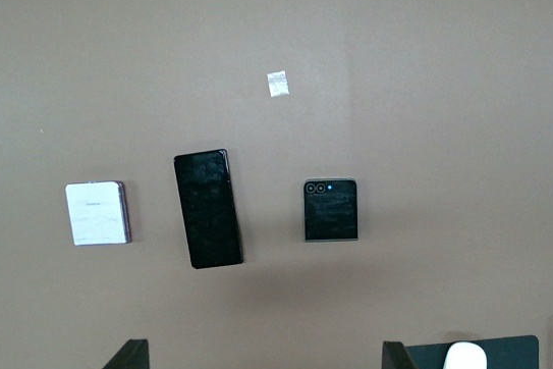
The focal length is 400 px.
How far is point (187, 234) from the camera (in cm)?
53.9
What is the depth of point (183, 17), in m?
0.499
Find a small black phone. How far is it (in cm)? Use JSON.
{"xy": [201, 171], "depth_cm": 52.3}
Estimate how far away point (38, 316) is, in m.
0.568
